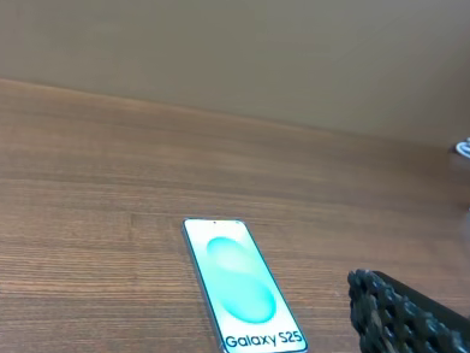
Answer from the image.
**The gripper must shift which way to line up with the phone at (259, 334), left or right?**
Looks like right.

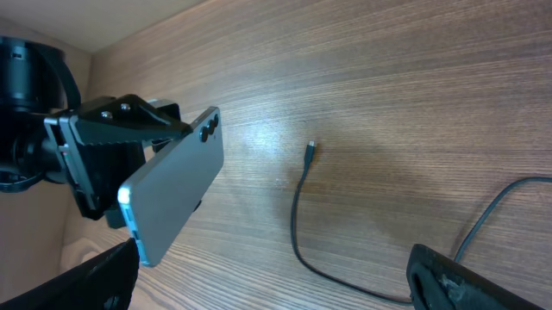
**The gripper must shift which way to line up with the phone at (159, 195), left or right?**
Looks like left.

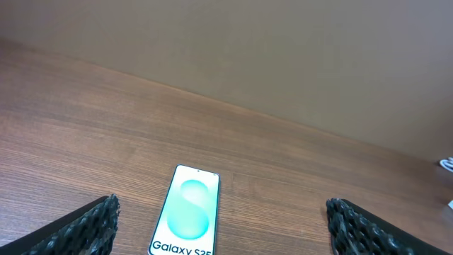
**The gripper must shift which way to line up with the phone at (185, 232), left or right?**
Looks like left.

